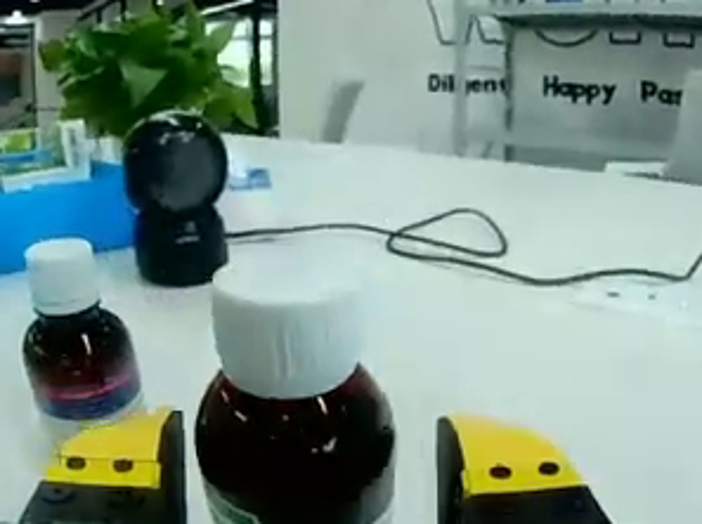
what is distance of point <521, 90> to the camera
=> Roughly 96.8 in from the viewpoint.
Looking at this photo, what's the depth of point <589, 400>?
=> 9.3 in, roughly.
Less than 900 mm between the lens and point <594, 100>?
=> No.
